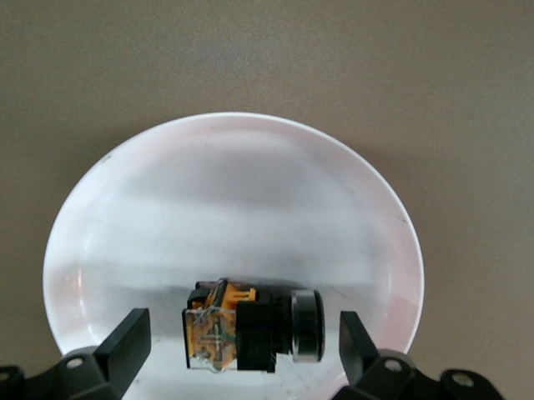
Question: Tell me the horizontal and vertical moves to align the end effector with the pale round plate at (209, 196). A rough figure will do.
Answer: 0.02 metres to the left and 0.06 metres up to line up with the pale round plate.

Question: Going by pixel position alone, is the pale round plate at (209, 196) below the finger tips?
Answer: No.

